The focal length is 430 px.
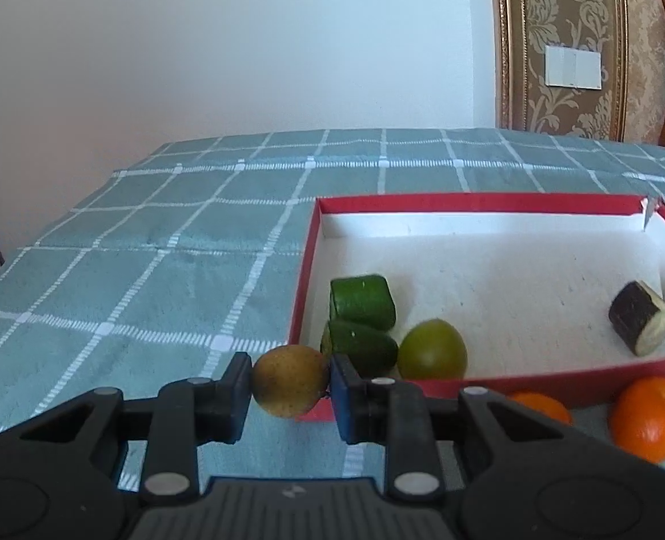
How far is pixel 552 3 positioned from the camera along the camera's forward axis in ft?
2.257

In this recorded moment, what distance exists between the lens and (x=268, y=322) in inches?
10.45

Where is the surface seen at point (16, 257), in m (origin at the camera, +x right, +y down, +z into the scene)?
(-0.329, -0.011, 0.359)

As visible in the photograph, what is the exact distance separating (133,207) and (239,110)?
442 millimetres

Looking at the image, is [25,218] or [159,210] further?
[25,218]

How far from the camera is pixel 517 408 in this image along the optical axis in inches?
3.46

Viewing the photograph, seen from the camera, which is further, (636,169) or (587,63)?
(587,63)

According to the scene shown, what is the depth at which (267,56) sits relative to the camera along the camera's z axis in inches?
29.95

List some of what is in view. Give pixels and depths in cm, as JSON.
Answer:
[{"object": "small brown-yellow fruit", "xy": [290, 380], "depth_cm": 13.6}, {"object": "red box", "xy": [476, 201], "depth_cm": 32.9}, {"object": "teal checked cloth", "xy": [133, 286], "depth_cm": 30.6}, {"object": "green fruit", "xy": [433, 350], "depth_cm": 19.2}]

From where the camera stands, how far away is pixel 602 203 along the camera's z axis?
32.2 centimetres

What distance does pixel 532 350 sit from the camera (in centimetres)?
22.5

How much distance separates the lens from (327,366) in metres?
0.145

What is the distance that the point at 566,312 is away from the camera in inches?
9.77

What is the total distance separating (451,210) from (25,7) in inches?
36.28

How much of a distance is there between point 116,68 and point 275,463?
83.4 centimetres

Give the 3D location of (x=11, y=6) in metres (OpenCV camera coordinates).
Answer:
(-0.667, -0.563, 0.578)

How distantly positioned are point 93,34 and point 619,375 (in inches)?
37.35

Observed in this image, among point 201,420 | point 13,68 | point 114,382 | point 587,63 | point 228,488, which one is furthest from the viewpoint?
point 587,63
